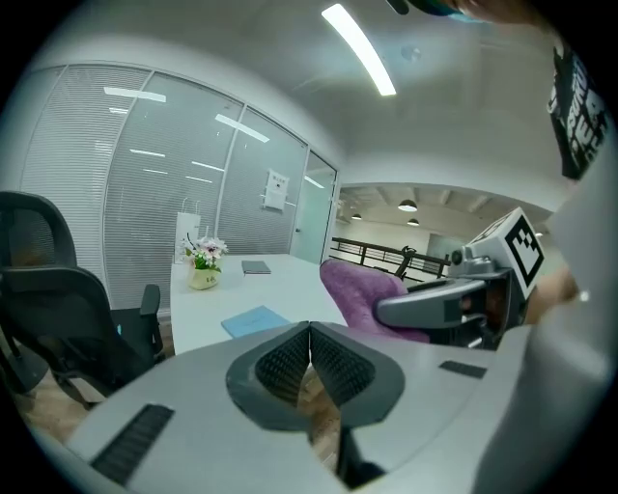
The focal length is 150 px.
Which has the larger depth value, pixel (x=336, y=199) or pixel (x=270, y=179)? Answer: My answer is pixel (x=336, y=199).
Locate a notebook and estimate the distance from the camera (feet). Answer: (x=257, y=319), 1.2 feet
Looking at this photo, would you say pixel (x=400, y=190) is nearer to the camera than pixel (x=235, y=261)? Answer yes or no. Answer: no
